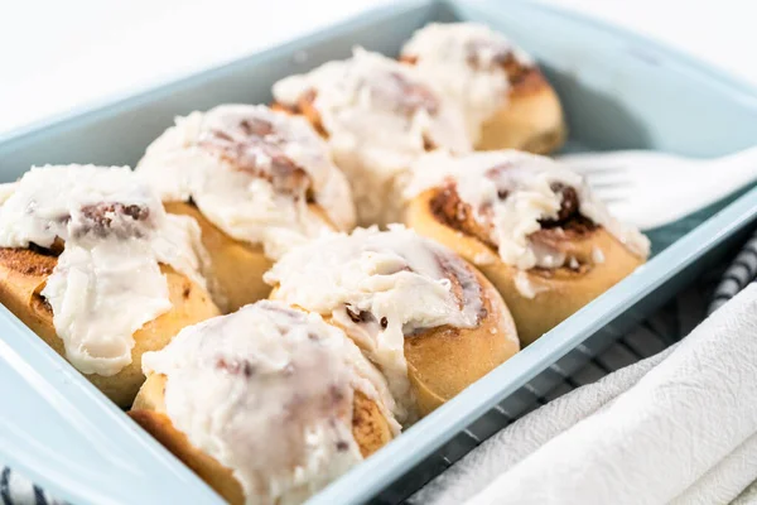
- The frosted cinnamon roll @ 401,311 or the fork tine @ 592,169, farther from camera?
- the fork tine
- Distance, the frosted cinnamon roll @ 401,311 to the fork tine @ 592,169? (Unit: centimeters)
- 19.7 centimeters
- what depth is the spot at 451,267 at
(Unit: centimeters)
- 47.0 centimeters
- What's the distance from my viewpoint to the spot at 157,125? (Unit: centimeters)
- 55.9 centimeters
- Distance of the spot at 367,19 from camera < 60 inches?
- yes
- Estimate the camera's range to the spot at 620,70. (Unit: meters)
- 0.638 meters
